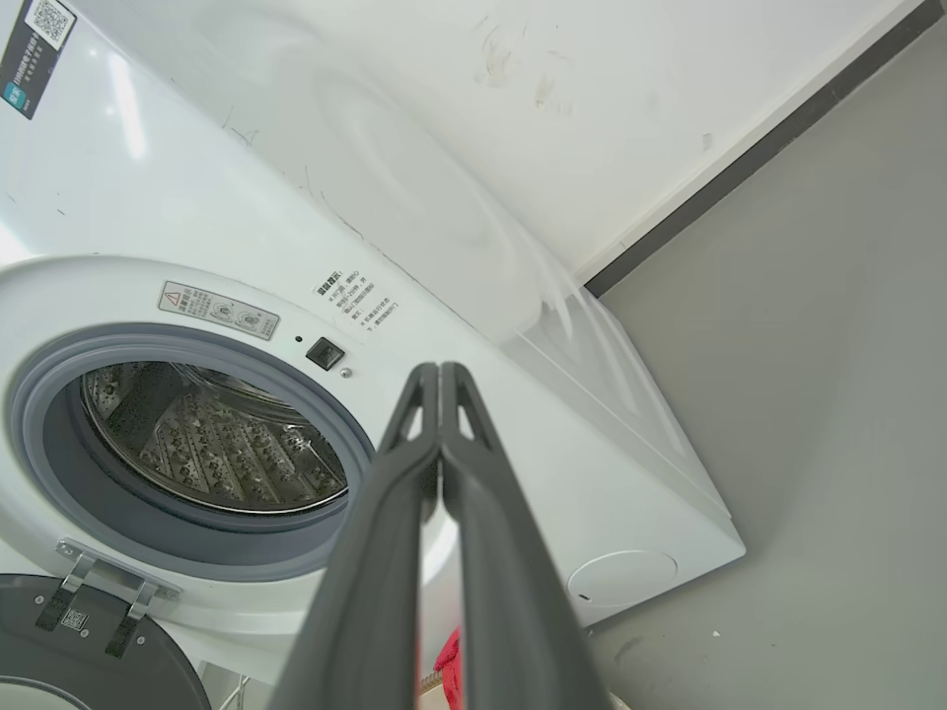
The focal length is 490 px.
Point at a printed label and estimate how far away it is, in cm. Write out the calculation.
Location: (192, 302)
Edges: (161, 294), (275, 326)
Size in pixels = √((275 − 161)² + (326 − 294)²) = 118 px
True size ≈ 8.3 cm
Depth = focal length × true size ÷ size in pixels = 490 × 8.3 ÷ 118 = 34.5 cm
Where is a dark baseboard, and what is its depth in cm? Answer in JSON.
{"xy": [815, 106], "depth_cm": 77.4}
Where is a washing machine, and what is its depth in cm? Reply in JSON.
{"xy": [162, 243], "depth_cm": 30.3}
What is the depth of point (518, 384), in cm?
36.3
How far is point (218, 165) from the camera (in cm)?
27.6
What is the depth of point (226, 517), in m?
0.614
